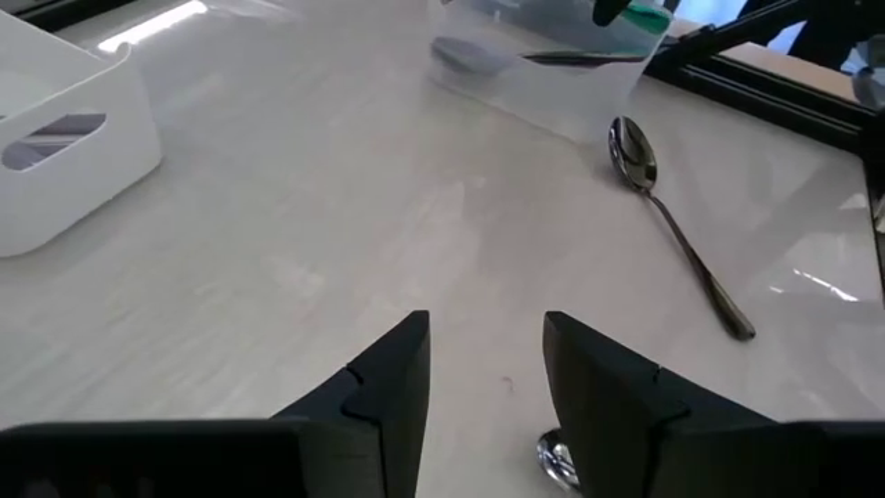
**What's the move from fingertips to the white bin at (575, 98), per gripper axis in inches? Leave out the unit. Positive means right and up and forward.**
(+4.0, +1.9, +12.4)

